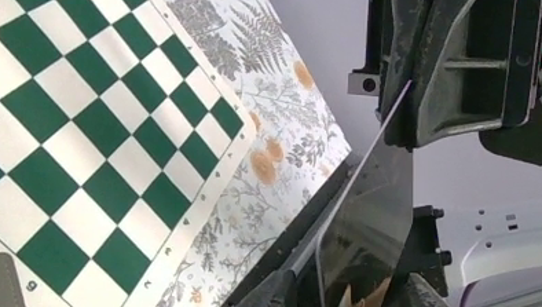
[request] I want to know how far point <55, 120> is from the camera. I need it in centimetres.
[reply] around 43.9 cm
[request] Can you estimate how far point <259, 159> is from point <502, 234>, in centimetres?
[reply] around 26.3 cm
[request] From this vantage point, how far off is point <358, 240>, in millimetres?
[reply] around 155 mm
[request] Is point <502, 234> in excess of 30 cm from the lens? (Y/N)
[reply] Y
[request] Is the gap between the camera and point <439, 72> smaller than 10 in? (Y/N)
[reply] Y
